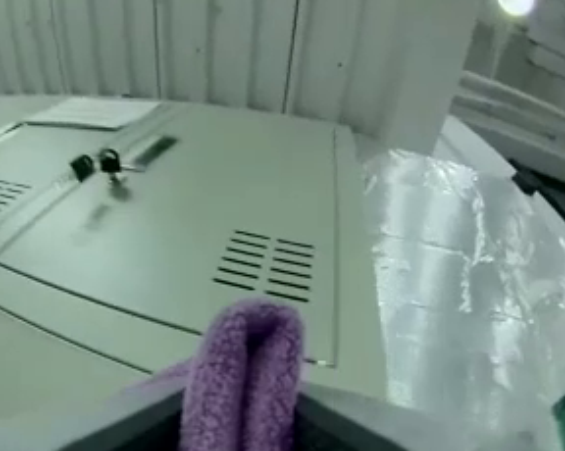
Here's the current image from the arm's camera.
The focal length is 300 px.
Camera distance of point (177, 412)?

Roughly 67 mm.

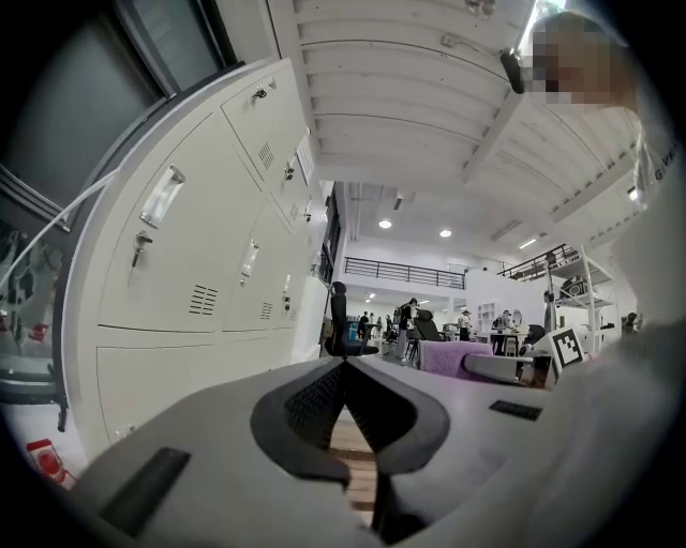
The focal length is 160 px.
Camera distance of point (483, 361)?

Roughly 165 mm.

